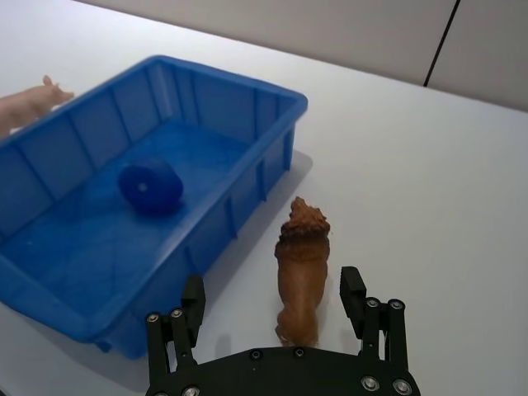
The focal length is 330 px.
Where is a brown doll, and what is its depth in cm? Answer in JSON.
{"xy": [301, 265], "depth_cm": 18.9}
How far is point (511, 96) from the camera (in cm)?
39.3
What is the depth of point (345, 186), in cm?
30.8
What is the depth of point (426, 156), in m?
0.336
